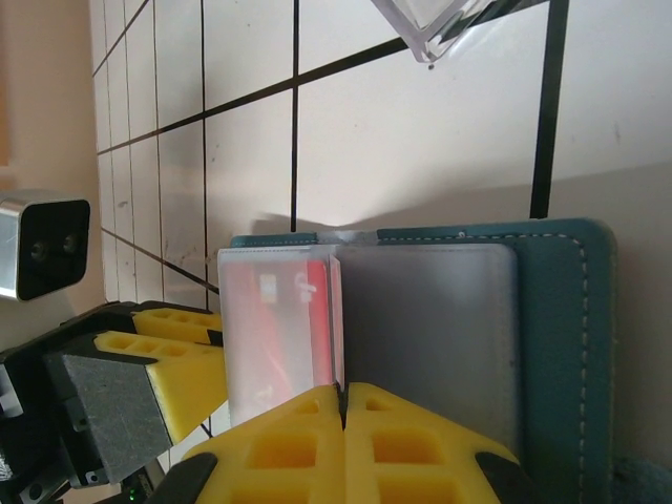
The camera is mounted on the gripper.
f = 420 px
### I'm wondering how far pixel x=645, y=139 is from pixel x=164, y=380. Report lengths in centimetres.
The distance is about 16.6 centimetres.

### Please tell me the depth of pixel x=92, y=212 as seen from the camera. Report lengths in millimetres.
Pixel x=92, y=212 sits about 615 millimetres away.

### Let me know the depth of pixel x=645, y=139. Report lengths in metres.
Somewhere near 0.072 metres.

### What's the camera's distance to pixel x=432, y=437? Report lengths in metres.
Maybe 0.068 metres.

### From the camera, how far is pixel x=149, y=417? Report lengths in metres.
The depth is 0.164 metres.

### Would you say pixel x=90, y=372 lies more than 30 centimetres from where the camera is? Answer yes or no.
no

